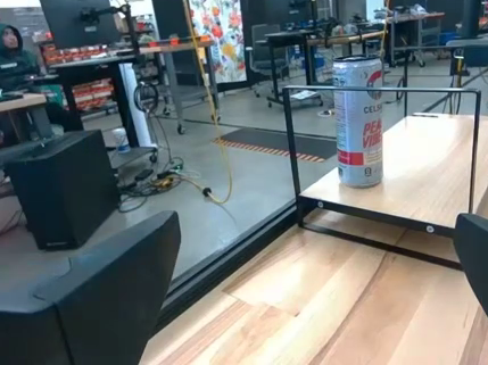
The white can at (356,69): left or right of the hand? Right.
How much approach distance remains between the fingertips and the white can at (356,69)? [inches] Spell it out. Thirteen inches.
